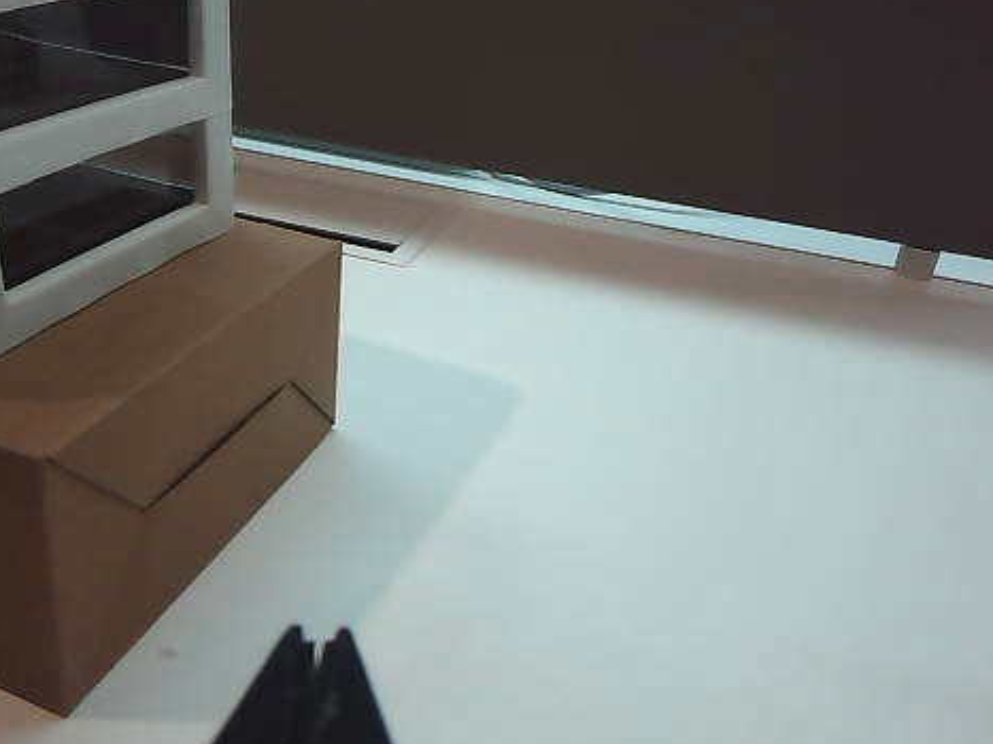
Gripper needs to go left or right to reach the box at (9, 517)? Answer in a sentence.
In the photo, the box at (9, 517) is found to the left of the gripper.
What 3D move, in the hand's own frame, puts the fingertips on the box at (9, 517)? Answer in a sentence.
The fingertips will meet the box at (9, 517) after a gripper-frame move of 4.0 in to the left, 4.2 in down and 5.0 in forward.
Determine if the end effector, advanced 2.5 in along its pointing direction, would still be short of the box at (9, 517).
yes
